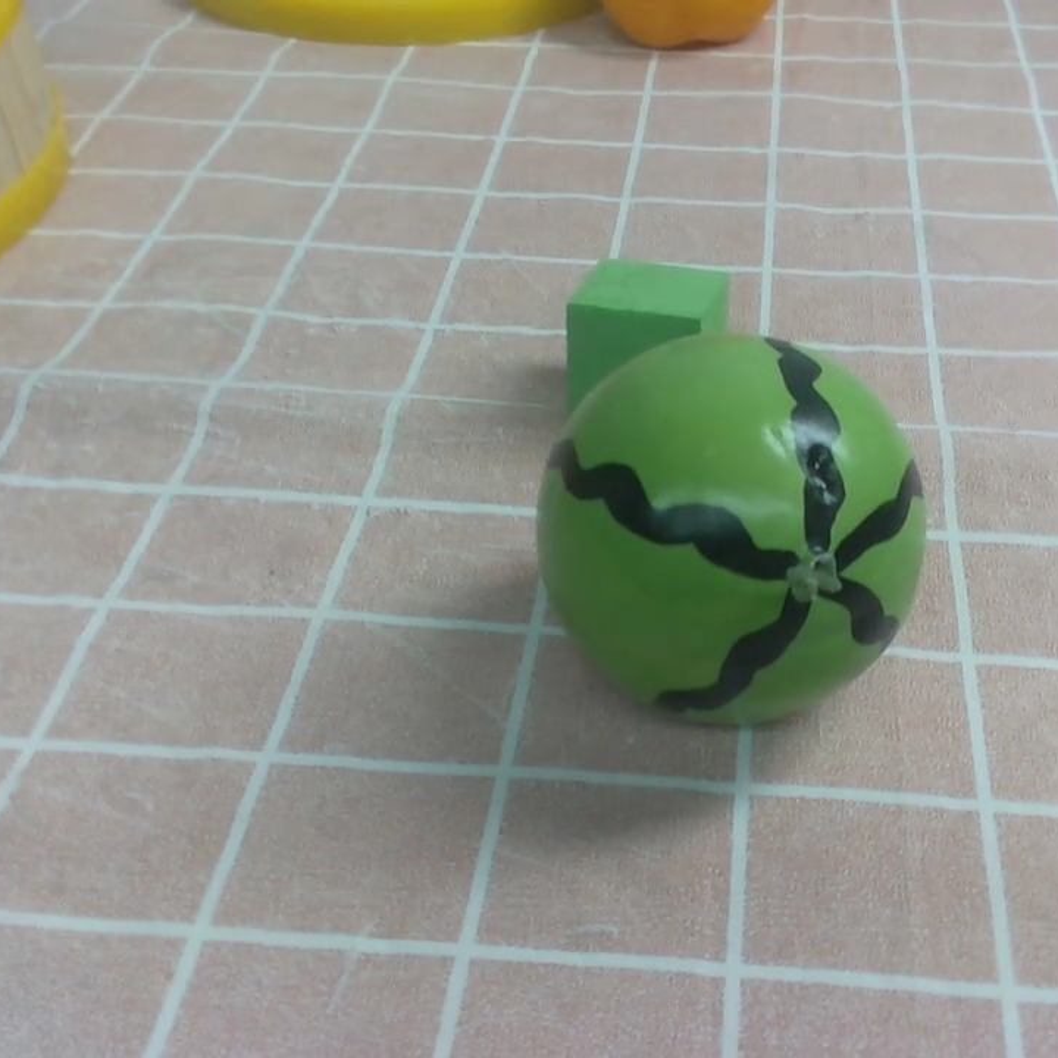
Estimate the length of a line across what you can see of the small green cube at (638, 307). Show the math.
Physical size ≈ 3.6 cm
Endpoints: (566, 344), (712, 270)
Apparent size = √((712 - 566)² + (344 - 270)²) = 164 px
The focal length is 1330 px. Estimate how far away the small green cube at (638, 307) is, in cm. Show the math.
Depth = focal length · physical size / apparent size = 1330 · 3.6 / 164 = 29.2 cm
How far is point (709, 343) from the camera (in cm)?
21.8
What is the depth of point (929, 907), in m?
0.218
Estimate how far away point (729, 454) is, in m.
0.202
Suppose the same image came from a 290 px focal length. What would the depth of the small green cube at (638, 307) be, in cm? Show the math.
Depth = focal length · physical size / apparent size = 290 · 3.6 / 164 = 6.4 cm
